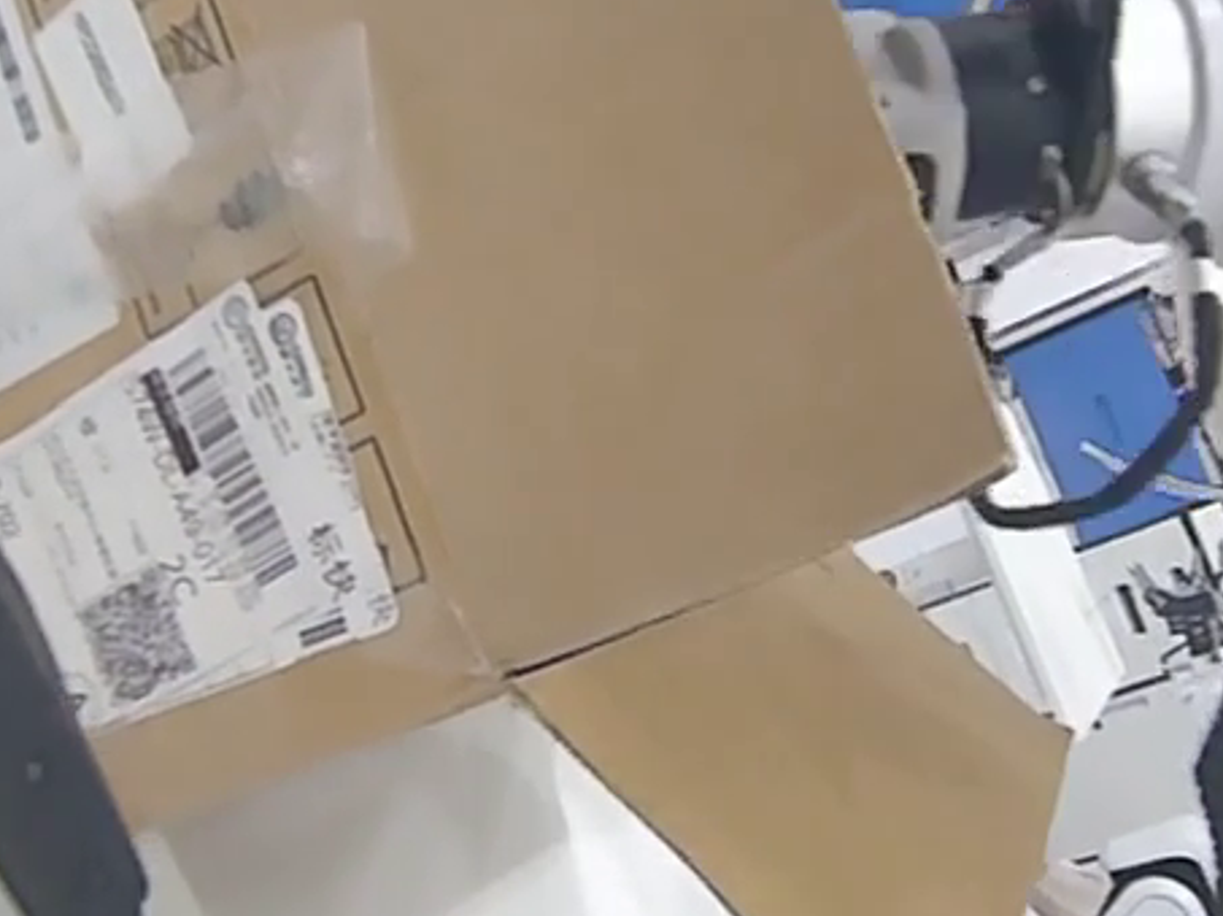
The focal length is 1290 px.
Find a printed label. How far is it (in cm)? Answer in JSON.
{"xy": [179, 517], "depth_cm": 29.4}
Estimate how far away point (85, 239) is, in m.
0.296
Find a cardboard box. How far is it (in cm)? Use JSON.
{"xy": [360, 190], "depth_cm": 26.8}
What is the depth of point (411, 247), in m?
0.266
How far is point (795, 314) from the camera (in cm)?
23.1
